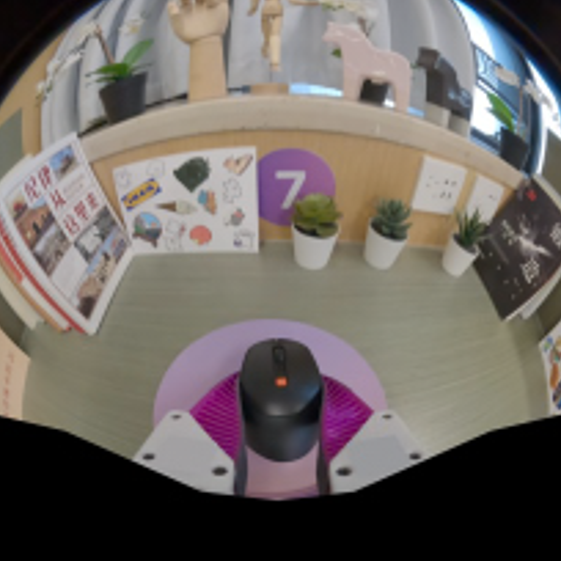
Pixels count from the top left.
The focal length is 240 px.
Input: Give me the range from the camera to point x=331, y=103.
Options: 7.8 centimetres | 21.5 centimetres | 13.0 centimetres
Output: 21.5 centimetres
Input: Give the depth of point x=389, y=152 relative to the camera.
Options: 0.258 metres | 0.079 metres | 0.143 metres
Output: 0.258 metres
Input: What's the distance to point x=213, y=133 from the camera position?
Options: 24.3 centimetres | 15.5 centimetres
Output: 24.3 centimetres
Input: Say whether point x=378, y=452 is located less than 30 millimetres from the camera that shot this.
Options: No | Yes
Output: No
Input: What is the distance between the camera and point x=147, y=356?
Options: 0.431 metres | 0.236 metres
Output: 0.236 metres
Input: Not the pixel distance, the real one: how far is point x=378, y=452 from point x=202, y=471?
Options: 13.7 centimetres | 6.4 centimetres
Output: 6.4 centimetres
